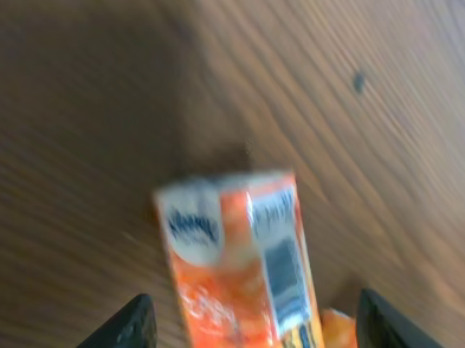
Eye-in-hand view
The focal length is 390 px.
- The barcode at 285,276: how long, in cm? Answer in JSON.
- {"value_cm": 2.8}
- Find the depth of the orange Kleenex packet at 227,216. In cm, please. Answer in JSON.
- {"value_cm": 11.4}
